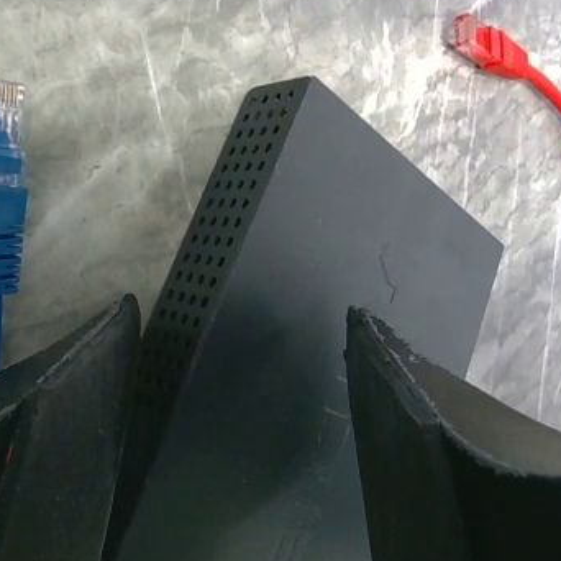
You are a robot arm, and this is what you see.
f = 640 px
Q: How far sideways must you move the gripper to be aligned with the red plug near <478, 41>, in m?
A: Right by 0.079 meters.
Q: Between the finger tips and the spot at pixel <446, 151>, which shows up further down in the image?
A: The finger tips.
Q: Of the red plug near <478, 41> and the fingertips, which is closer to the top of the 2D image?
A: The red plug near <478, 41>.
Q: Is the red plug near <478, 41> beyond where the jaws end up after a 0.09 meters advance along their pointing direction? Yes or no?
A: Yes.
